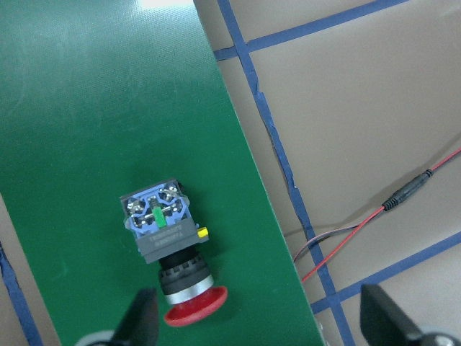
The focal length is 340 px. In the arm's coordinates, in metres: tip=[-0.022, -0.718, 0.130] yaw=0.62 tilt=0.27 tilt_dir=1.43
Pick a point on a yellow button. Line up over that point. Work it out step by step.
Yellow button: pixel (202, 232)
Going straight down, the gripper lands at: (234, 270)
Gap right in the image ~ -0.022 m
Gap up in the image ~ 0.026 m
Image right, in the arm's axes = (cos(yaw), sin(yaw)) = (cos(0.62), sin(0.62)) = (0.814, 0.581)
Image up, in the arm's axes = (-sin(yaw), cos(yaw)) = (-0.581, 0.814)
Move = gap right * image right + gap up * image up = -0.022 * (0.814, 0.581) + 0.026 * (-0.581, 0.814) = (-0.033, 0.008) m
Target = tip + move = (-0.022, -0.718) + (-0.033, 0.008) = (-0.055, -0.710) m
Distance to move = sqrt((-0.033)**2 + 0.008**2) = 0.034 m
Already lined up (within 0.02 m)? 0.034 >= 0.02, so no
